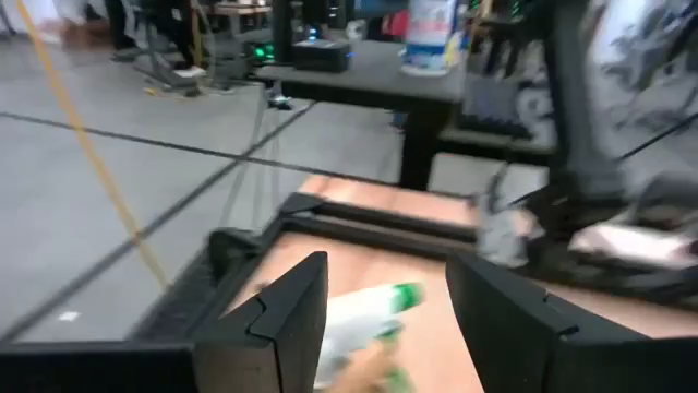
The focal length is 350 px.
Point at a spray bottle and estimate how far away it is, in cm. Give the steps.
Location: (362, 311)
Opposite edges: (335, 297), (370, 341)
Size in pixels = √((370 − 335)² + (341 − 297)²) = 56 px
Physical size ≈ 3.1 cm
Depth = focal length × physical size ÷ size in pixels = 350 × 3.1 ÷ 56 = 19.4 cm
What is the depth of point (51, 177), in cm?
221.9
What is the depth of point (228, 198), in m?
2.113
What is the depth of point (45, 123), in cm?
292.7
